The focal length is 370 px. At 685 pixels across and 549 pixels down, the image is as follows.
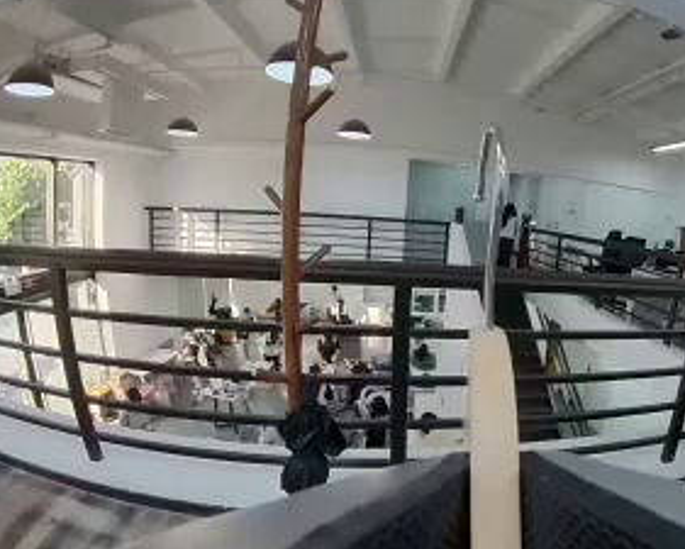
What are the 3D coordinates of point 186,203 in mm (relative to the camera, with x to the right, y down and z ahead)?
(-3084, -1342, 7491)

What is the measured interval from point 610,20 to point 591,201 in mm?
4074

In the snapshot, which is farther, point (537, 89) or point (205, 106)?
point (205, 106)

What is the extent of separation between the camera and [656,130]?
17.050ft

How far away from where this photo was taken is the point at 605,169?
6069 mm

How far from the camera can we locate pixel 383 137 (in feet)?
22.275

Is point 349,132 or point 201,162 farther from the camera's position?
point 201,162

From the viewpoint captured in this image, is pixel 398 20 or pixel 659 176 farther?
pixel 659 176

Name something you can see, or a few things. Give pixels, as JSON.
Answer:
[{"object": "metal hook", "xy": [493, 206]}, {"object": "wooden clothes hanger", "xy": [493, 457]}, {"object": "coat rack", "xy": [296, 191]}]

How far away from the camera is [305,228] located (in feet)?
24.082

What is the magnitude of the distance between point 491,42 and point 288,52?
12.083ft

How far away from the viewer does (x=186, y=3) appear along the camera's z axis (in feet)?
13.592

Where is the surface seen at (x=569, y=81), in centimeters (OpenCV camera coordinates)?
(350.7, -331.3, 488.2)

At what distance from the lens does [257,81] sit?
6.825 m

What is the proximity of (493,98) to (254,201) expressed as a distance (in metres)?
4.982

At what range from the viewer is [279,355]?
25.724ft

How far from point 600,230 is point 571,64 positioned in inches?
136.81

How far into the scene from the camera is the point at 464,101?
642.0 centimetres
